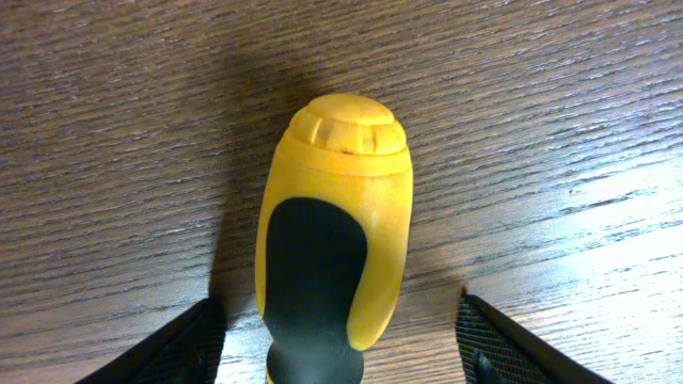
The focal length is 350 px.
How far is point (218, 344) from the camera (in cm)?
9.3
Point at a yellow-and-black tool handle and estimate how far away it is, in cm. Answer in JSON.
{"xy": [337, 197], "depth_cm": 5.5}
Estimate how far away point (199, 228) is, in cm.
9.0
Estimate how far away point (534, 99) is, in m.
0.079
